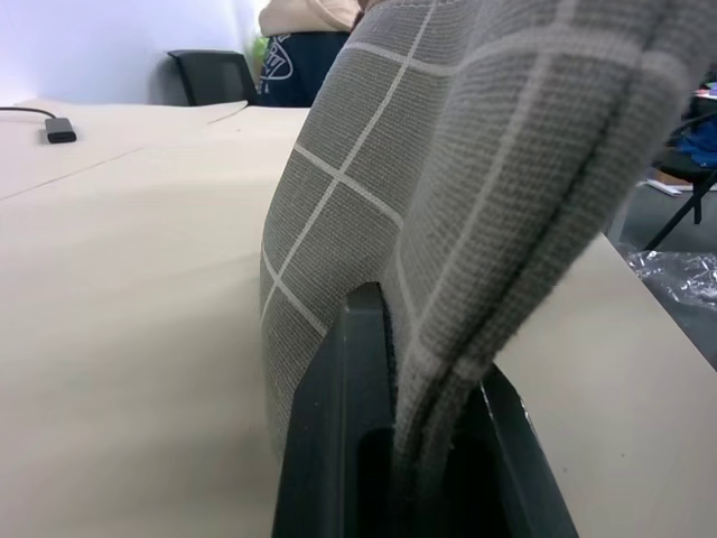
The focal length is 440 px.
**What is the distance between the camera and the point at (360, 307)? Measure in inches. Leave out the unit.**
3

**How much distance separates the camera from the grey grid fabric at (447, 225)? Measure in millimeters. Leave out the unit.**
63

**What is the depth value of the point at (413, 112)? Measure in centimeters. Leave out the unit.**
10

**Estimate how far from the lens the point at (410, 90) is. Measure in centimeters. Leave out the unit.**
10

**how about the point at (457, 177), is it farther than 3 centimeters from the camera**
Yep

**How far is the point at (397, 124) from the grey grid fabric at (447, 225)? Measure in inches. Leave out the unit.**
2

